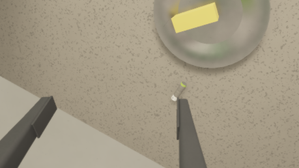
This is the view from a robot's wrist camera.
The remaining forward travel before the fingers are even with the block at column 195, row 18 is 27.7 centimeters.
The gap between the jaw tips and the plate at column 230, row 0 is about 34.4 centimeters.
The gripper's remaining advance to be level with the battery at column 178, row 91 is 28.2 centimeters.
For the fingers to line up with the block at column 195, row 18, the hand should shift 7.6 centimeters right.
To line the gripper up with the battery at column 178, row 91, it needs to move 4.6 centimeters right.
